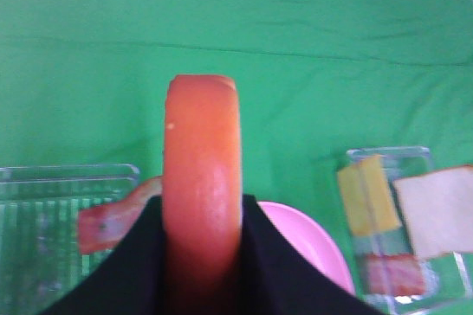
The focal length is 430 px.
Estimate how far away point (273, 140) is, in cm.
54.4
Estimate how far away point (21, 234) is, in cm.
38.8
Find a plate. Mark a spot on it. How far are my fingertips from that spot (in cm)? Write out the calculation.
Where the fingertips would meet: pixel (198, 225), depth: about 12.1 cm
Plate: pixel (302, 232), depth: about 48.5 cm
Forward = object depth - fingertip depth = 48.5 - 12.1 = 36.4 cm
Right of the fingertips: about 11.8 cm
Down from the fingertips: about 10.3 cm
Distance = sqrt(forward^2 + right^2 + down^2) = sqrt(36.4^2 + 11.8^2 + 10.3^2) = 39.6 cm
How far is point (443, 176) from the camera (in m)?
0.54
